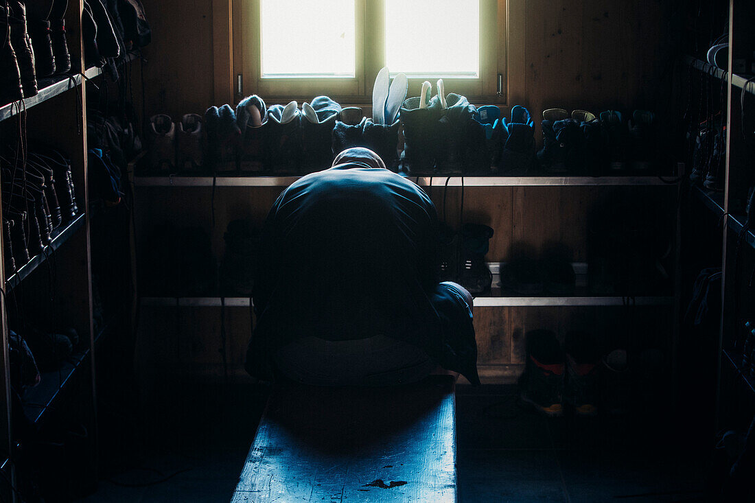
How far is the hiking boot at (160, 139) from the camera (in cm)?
352.9
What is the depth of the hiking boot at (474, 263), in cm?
357.8
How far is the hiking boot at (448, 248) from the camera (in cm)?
358.4
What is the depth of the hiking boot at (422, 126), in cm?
345.1
